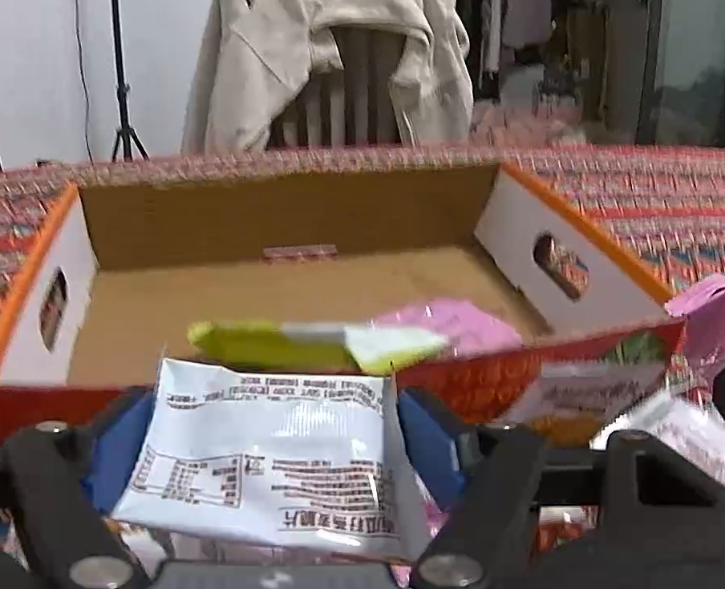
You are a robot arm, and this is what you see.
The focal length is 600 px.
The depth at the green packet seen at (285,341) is 27.2 cm.
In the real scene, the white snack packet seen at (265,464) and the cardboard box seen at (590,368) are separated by 16.1 cm, point to point.
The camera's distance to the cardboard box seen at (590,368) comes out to 23.9 cm.
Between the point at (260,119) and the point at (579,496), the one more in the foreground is the point at (579,496).
